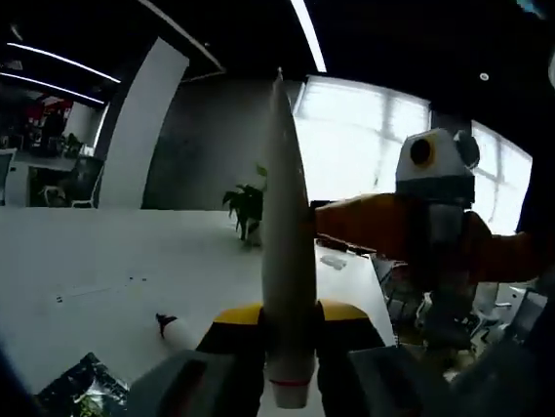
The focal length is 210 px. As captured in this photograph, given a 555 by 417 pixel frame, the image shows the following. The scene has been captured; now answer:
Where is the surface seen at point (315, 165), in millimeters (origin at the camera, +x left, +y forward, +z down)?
(-460, 2439, -522)

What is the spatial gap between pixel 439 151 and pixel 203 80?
155.58 inches

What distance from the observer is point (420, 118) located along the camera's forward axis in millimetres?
1950

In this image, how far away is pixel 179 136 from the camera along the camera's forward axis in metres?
3.062

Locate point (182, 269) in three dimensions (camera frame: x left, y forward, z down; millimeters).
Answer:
(265, 514, 168)

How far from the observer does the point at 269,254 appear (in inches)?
3.81

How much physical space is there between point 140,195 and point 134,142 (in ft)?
2.554

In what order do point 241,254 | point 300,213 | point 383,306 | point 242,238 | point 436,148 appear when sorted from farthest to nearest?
point 242,238, point 241,254, point 383,306, point 436,148, point 300,213

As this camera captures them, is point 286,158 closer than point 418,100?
Yes

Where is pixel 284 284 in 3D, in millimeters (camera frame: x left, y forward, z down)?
(-3, 93, 36)

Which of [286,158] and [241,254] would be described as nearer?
[286,158]

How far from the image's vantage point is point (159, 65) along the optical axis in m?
1.909

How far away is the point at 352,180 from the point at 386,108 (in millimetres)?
1059

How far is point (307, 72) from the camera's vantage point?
2.442 meters

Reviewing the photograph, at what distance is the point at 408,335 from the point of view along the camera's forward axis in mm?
1414

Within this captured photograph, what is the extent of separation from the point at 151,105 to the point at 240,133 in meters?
1.349

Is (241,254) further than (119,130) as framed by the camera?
No

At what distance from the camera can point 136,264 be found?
17.18 inches

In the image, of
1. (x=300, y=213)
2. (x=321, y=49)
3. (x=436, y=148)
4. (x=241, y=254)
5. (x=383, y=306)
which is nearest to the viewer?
(x=300, y=213)

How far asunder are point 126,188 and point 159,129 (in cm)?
94.0

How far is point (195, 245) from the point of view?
0.718m

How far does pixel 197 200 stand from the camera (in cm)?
290.1

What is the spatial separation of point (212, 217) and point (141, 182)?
1.961 meters
